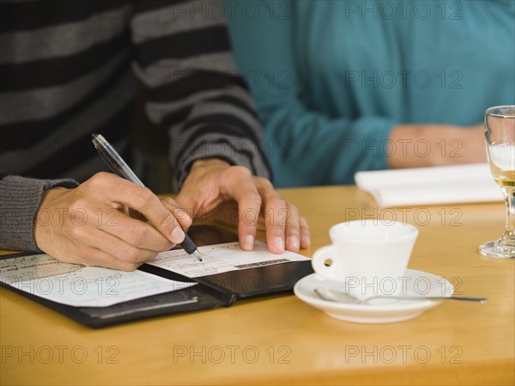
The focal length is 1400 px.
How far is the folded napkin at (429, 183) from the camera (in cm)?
146.9
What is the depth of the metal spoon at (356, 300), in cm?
105.2
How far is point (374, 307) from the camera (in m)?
1.044
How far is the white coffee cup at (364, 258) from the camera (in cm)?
105.7
